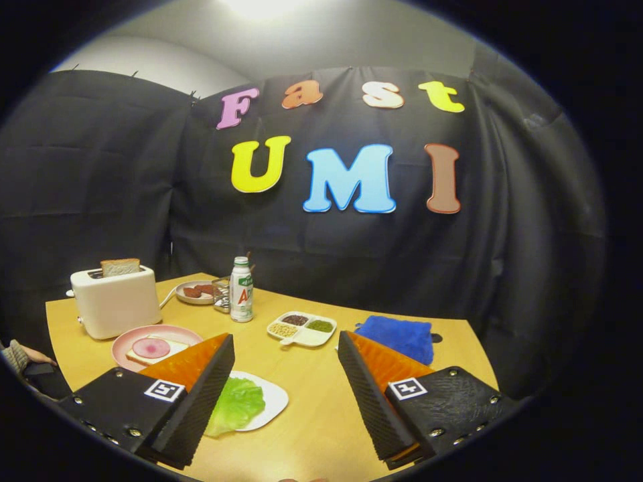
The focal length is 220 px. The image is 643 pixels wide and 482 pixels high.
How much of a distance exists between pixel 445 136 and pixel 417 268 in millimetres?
462

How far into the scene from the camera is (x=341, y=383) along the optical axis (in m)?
0.25

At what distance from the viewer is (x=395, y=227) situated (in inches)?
22.88

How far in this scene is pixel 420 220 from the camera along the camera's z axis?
0.57 m

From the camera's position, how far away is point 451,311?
544mm

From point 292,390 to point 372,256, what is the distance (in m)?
0.46

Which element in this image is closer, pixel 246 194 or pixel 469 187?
pixel 469 187

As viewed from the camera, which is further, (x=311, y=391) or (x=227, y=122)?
(x=227, y=122)

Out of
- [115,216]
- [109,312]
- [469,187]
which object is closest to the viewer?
[109,312]

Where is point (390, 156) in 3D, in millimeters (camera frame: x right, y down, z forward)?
(209, -283, 585)

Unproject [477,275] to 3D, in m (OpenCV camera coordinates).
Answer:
(0.465, 0.106, 0.517)

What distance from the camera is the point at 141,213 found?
0.82 metres

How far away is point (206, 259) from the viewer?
0.82 metres

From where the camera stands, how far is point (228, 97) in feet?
2.15

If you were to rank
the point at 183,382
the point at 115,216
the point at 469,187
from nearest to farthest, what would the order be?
1. the point at 183,382
2. the point at 469,187
3. the point at 115,216

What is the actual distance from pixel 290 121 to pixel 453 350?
0.86 m

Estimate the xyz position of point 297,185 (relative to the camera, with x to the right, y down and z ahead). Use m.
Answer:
(-0.072, -0.203, 0.680)

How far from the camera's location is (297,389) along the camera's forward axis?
23.2 cm

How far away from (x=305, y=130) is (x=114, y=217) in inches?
37.98

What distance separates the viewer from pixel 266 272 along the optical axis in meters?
0.72

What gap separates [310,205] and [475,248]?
0.52 metres

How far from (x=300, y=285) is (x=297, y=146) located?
20.59 inches
